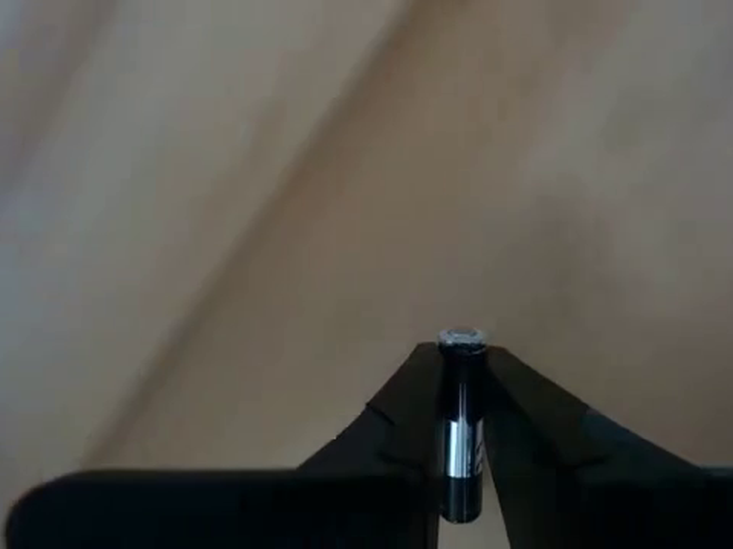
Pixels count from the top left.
- From where this photo was taken, how far away is pixel (159, 368), in cm? Answer in JSON.
- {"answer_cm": 13.8}
- What's the distance to pixel (489, 270) from the camera position, in cm? Answer in JSON.
- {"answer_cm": 11.6}
- Depth check: is pixel (446, 340) in front of pixel (203, 195) from the camera's point of view? Answer in JSON.
- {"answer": true}
